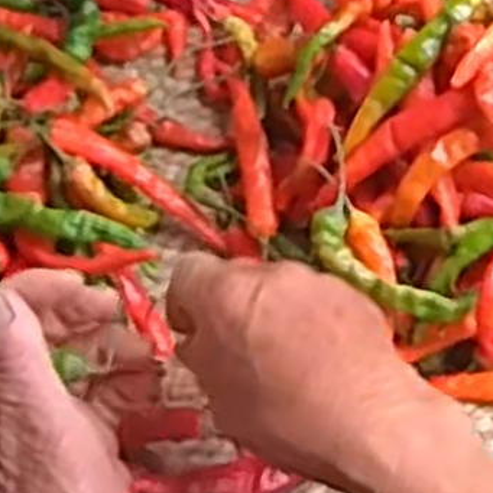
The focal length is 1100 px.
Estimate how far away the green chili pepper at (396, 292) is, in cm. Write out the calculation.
Opposite edges: (313, 216), (459, 319)
Physical span ≈ 8.4 cm
Span in pixels = √((459 − 313)² + (319 − 216)²) = 179 px
Depth = focal length × physical span / span in pixels = 1100 × 8.4 / 179 = 51.6 cm
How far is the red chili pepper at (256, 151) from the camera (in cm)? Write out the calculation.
Opposite edges: (237, 77), (266, 244)
Physical span ≈ 9.0 cm
Span in pixels = √((266 − 237)² + (244 − 77)²) = 169 px
Depth = focal length × physical span / span in pixels = 1100 × 9.0 / 169 = 58.6 cm
